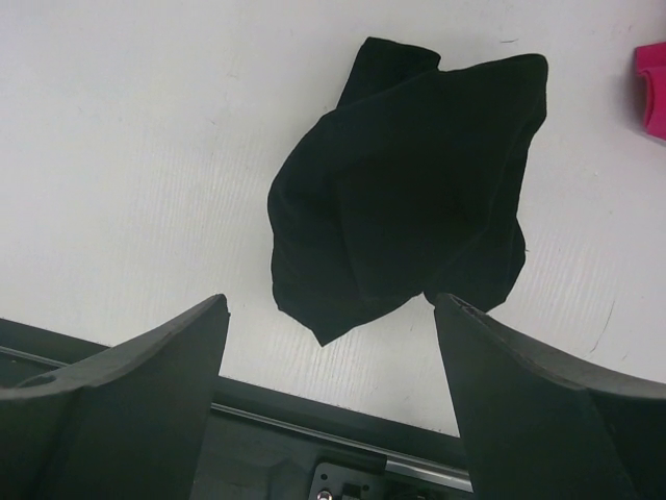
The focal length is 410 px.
- how far is the black rail at <343, 438> off the gripper centerline, left or right?
- 1.0 centimeters right
- Give the horizontal offset in the image from the fingertips to the black t-shirt at <406, 198>.
- 4.4 centimeters right
- Along the gripper's pointing direction, how far is the fingertip plane from the black t-shirt at <406, 198>?
- 9.7 centimeters
